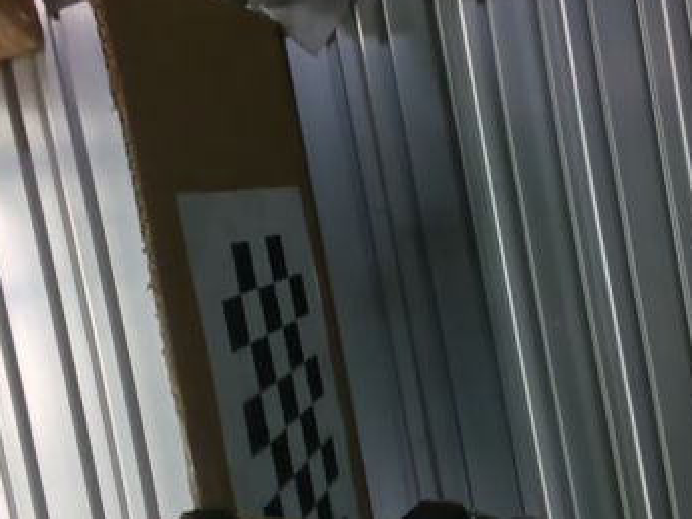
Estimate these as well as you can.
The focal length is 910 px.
[INFO] the surface at (139, 385) / the surface at (304, 499) distance: 18.3 centimeters
[INFO] farther one between the surface at (509, 300) and the surface at (159, 81): the surface at (509, 300)
[INFO] the surface at (433, 457) camera distance: 71.3 centimeters
[INFO] the surface at (35, 31) depth (from camera): 64.1 centimeters
